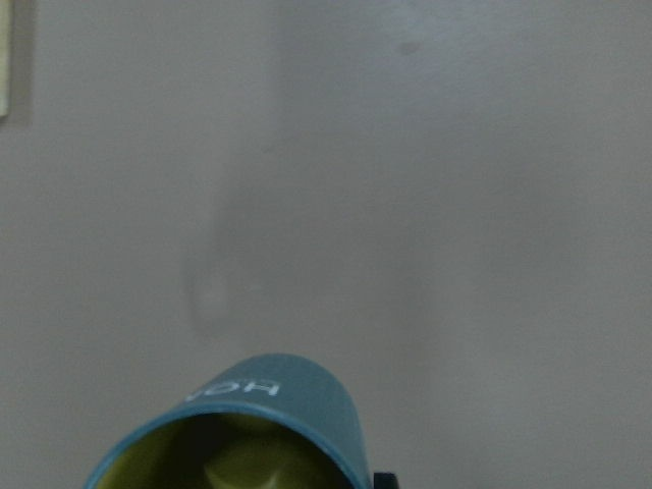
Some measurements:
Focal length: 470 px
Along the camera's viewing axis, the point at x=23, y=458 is 0.34 metres out.
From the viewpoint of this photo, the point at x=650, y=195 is 0.28 metres away.
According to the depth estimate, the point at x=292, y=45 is 0.32 metres from the camera.
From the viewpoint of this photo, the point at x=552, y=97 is 0.29 metres away.
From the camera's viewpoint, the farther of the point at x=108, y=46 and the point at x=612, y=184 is the point at x=108, y=46.
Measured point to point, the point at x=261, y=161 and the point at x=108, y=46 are 0.14 metres apart.
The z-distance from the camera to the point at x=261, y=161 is 0.32 metres.
